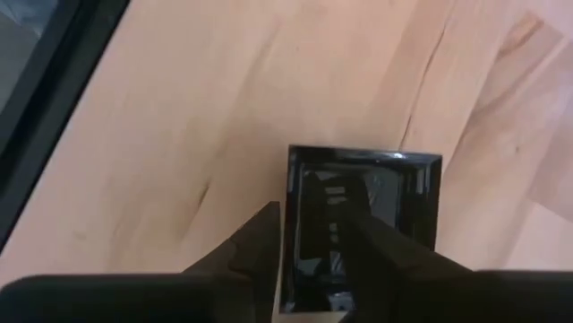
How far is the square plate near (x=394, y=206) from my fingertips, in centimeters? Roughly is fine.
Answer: 3
